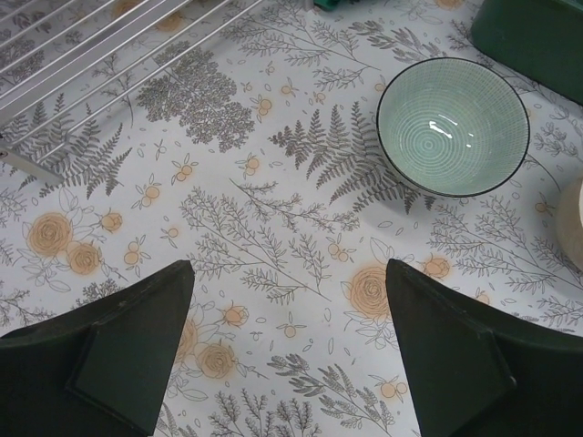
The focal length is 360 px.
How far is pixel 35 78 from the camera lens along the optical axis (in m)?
0.242

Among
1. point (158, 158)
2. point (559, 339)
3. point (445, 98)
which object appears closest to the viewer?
point (559, 339)

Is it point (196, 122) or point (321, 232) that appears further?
point (196, 122)

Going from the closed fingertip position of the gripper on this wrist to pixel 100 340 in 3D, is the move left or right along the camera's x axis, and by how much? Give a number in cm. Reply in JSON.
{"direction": "left", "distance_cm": 4.1}

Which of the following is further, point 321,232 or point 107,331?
point 321,232

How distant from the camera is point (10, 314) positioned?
303 mm

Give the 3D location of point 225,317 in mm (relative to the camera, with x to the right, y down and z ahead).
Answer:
(-55, 78, 296)

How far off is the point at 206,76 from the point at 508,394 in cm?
35.0

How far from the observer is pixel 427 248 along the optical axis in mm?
302

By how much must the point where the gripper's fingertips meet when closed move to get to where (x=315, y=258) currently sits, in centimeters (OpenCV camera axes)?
(2.1, 1.1, 15.4)

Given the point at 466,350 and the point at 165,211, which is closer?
the point at 466,350

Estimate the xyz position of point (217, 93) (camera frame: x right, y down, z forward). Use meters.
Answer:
(-0.071, -0.123, 0.340)

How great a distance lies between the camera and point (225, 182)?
1.052 feet

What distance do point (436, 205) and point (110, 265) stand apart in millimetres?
288

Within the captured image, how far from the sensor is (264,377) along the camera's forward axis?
0.936 feet

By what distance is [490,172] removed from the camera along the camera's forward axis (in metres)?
0.270

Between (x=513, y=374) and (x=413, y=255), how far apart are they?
0.246m

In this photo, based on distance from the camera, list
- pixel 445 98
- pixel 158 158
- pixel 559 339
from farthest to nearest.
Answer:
pixel 158 158 > pixel 445 98 > pixel 559 339

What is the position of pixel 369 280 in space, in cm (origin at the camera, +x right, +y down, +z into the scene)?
(6.4, 4.9, 29.8)

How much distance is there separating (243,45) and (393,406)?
1.150 ft

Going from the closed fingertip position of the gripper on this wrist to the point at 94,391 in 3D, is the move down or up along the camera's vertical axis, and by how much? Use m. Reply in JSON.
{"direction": "down", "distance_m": 0.017}

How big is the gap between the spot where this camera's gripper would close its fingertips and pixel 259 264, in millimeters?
158

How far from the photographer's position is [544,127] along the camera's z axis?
1.049ft

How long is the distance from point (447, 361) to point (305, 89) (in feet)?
0.973

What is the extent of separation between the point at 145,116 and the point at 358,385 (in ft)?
1.000

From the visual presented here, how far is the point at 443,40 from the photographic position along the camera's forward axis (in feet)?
1.124

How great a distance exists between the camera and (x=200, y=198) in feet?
1.045
